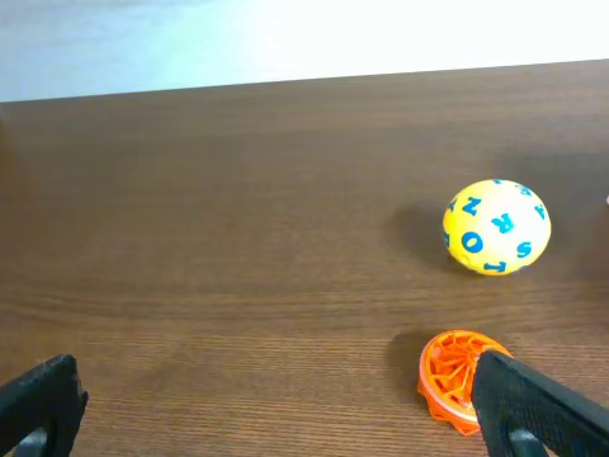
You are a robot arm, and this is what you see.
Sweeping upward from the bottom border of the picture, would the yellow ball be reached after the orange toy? yes
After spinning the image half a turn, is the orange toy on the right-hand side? no
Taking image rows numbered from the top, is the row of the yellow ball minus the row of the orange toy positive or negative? negative
